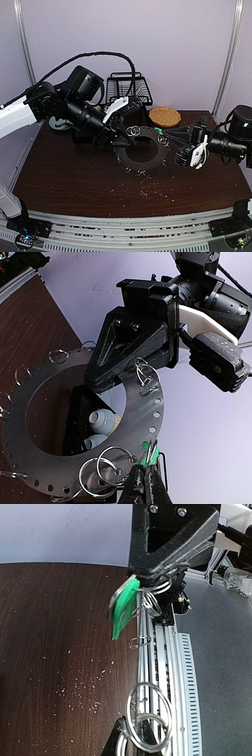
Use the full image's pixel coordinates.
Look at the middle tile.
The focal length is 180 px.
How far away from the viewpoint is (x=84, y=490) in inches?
3.24

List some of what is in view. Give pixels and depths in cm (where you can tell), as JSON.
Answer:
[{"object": "keyring", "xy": [140, 372]}, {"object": "dark holder", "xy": [84, 420], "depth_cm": 66.1}]

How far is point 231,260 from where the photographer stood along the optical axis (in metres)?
0.52

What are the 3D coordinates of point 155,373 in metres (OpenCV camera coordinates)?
(0.023, -0.004, 0.138)

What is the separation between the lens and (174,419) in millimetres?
768

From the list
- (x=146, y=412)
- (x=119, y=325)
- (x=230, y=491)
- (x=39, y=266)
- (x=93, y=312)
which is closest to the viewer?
(x=146, y=412)

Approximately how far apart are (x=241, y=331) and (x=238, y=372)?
0.10 m

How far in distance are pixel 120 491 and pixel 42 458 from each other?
666 millimetres

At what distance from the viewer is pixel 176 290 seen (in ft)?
0.46

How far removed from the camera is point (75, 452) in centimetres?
47.1

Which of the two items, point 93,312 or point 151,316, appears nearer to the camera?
point 151,316

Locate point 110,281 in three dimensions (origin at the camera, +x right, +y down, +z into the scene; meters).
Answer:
(-0.067, -0.390, 0.646)

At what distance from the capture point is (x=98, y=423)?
643 millimetres

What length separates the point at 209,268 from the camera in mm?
195

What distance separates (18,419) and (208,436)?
0.72 metres

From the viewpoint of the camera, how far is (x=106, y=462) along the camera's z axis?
93 millimetres

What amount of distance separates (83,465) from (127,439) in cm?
3.1

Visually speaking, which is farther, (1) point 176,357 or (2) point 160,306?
(1) point 176,357
